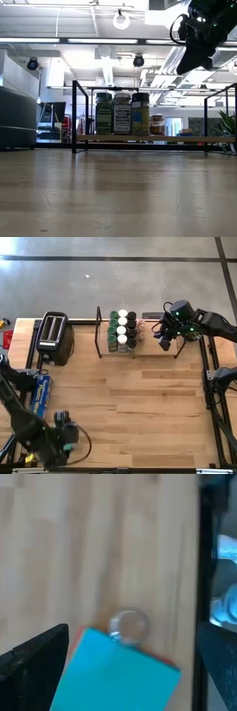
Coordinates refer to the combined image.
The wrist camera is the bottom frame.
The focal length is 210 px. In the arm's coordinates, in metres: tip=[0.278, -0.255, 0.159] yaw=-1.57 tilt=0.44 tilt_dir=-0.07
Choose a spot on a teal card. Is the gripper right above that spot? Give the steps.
Teal card: at (119, 675)
Where the gripper would land: (114, 621)
Gap right in the picture ≈ 0.006 m
Gap up in the picture ≈ -0.066 m
Picture right, in the arm's axes = (cos(yaw), sin(yaw)) = (cos(-1.57), sin(-1.57)) = (0.001, -1.000)
Picture up, in the arm's axes = (-sin(yaw), cos(yaw)) = (1.000, 0.001)
Move = gap right * picture right + gap up * picture up = 0.006 * (0.001, -1.000) + (-0.066) * (1.000, 0.001) = (-0.066, -0.006) m
Goal = tip + move = (0.278, -0.255) + (-0.066, -0.006) = (0.212, -0.261) m
Distance to move = sqrt((-0.066)^2 + (-0.006)^2) = 0.066 m
Lined up (within 0.02 m)? 0.066 >= 0.02, so no
